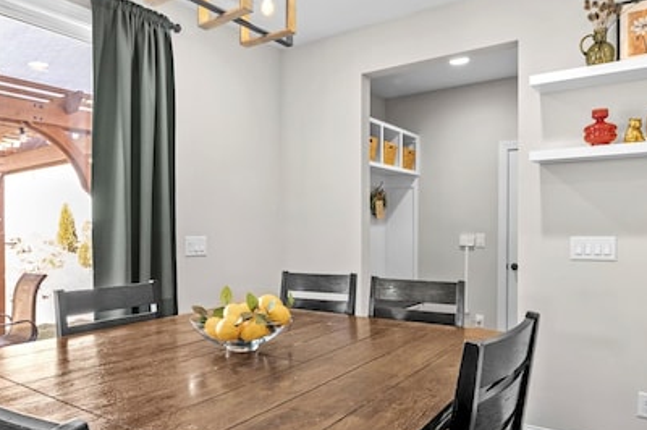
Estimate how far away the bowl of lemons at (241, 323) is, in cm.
154.2
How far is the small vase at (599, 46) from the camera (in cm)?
252.5
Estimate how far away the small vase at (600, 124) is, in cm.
252.5
